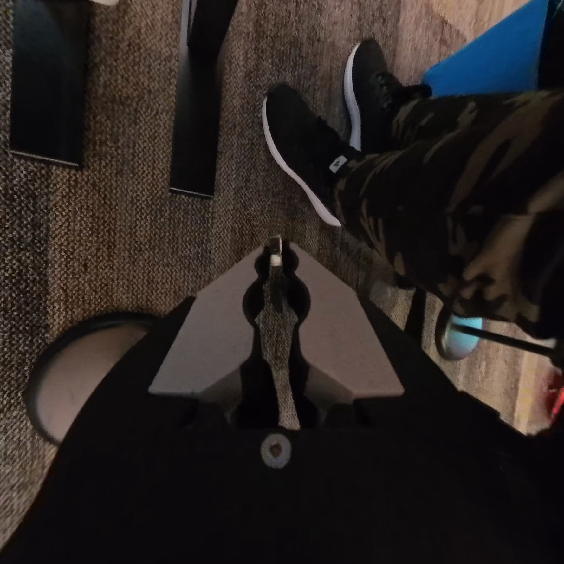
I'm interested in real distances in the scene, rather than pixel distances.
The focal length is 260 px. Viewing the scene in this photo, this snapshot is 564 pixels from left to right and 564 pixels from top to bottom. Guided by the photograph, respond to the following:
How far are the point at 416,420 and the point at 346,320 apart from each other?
0.033 meters

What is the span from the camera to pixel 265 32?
1.657ft

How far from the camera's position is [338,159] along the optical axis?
47.5cm

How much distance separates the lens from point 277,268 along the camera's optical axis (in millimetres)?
586

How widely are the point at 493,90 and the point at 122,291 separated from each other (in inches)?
34.96

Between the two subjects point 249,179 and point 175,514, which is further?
point 249,179

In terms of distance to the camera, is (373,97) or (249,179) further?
(373,97)

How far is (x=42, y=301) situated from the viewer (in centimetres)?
39.7

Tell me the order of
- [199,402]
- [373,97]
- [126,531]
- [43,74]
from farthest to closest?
[373,97], [43,74], [199,402], [126,531]

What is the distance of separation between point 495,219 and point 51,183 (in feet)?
1.899

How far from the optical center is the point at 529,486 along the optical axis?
271mm

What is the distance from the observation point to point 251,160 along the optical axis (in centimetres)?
52.5

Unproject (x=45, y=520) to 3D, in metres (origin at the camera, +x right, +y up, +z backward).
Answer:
(-0.041, -0.041, -0.045)

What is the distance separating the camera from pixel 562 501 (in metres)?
0.232

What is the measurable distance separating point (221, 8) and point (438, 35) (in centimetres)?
76.7

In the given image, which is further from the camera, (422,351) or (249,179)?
(249,179)

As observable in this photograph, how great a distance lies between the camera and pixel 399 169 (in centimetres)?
33.5

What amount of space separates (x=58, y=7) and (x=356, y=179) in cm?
50.6

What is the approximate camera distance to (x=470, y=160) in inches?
10.11

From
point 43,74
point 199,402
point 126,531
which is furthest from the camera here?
point 43,74

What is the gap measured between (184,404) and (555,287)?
27.6 centimetres

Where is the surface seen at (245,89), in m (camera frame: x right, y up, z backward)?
(-0.073, 0.387, -0.502)

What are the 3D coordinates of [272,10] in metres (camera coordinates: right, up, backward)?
(-0.019, 0.557, -0.506)
